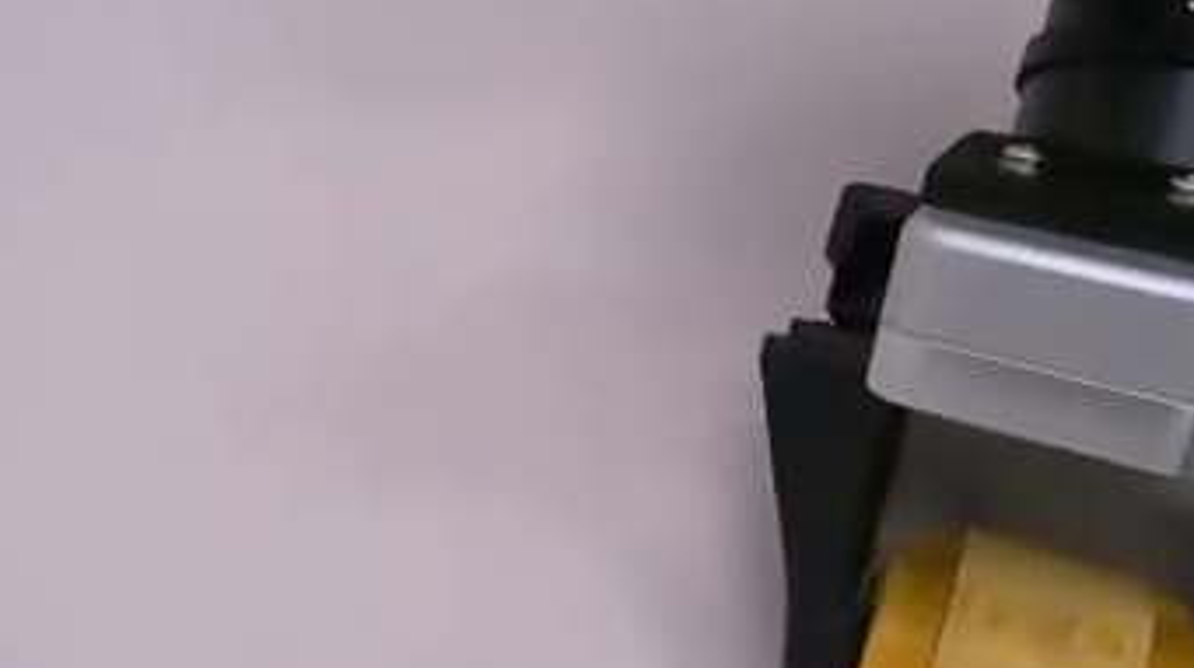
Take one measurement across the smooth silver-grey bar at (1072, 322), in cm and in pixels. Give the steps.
Real span ≈ 2.7 cm
Edge pixels: (1044, 441), (1091, 243)
Span in pixels = √((1091 - 1044)² + (441 - 243)²) = 204 px
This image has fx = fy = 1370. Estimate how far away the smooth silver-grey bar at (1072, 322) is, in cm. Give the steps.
Depth = focal length · real span / span in pixels = 1370 · 2.7 / 204 = 18.1 cm
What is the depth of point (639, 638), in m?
0.28
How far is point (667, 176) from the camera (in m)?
0.34
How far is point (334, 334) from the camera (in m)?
0.33
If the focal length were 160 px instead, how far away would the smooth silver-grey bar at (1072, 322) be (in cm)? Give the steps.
Depth = focal length · real span / span in pixels = 160 · 2.7 / 204 = 2.1 cm
